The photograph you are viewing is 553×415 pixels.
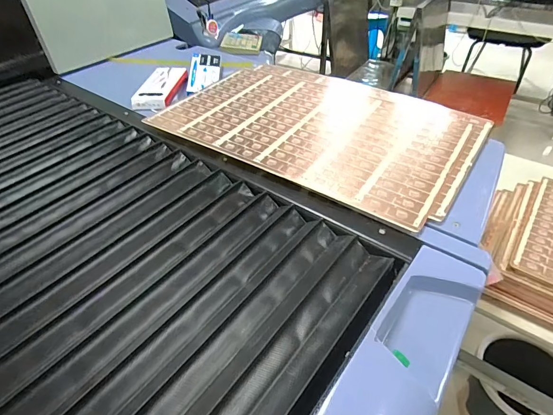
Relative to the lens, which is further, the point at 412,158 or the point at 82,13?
the point at 82,13

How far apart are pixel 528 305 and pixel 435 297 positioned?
30.9 cm

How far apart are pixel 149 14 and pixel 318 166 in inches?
30.07

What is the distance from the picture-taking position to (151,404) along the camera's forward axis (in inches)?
12.20

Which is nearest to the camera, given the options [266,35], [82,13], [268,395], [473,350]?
[268,395]

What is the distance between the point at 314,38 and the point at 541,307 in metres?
2.497

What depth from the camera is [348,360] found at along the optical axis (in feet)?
1.107

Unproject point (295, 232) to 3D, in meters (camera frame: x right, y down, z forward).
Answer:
(0.026, 0.033, 0.483)

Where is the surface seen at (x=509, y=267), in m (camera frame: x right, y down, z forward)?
(0.388, 0.100, 0.593)

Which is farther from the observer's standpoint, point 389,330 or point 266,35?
point 266,35

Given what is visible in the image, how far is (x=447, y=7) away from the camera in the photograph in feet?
6.676

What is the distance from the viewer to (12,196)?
52.4cm

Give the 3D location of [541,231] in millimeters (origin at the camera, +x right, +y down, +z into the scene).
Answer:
(475, 43, 636)

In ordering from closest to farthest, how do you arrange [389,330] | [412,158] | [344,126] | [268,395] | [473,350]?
[268,395] → [389,330] → [412,158] → [344,126] → [473,350]

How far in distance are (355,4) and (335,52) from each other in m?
0.455

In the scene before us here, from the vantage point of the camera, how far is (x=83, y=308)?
389 millimetres

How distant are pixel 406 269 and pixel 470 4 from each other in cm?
224.7

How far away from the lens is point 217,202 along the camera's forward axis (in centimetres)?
51.1

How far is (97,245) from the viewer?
1.529 feet

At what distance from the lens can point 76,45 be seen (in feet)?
2.851

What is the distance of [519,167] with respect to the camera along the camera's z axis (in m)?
0.901

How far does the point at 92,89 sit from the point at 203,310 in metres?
0.754
